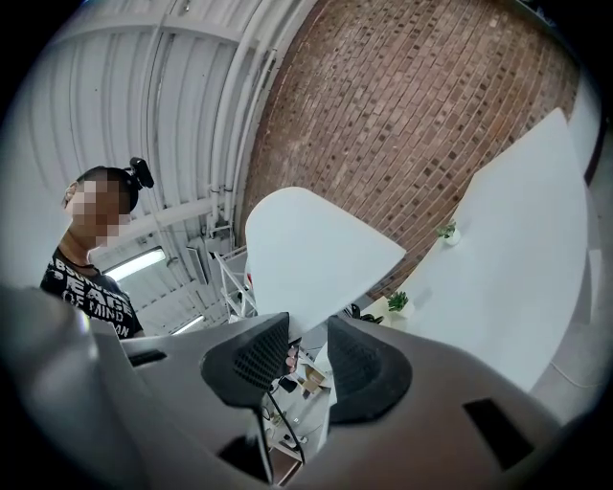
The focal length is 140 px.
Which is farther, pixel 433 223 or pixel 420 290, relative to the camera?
pixel 433 223

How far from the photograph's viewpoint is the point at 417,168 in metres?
0.71

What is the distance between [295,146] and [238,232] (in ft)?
5.99

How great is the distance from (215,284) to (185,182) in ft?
10.34

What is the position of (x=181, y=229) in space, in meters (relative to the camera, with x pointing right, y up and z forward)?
(-2.022, 0.225, 1.878)

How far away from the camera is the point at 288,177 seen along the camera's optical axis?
133.9 centimetres

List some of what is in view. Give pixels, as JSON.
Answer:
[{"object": "shade", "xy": [316, 254]}]

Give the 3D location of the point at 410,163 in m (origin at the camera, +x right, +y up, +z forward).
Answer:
(0.644, 0.503, 0.725)

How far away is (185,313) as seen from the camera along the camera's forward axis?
10.775ft

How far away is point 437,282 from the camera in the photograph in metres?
0.37

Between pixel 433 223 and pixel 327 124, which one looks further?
pixel 327 124

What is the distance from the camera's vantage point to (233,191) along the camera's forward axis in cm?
169.3

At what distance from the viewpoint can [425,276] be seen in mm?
460

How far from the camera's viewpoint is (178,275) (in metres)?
2.37

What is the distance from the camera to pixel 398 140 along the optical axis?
0.71 metres

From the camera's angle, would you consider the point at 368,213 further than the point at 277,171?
No

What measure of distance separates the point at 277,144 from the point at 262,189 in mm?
554

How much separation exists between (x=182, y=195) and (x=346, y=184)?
2.08 m
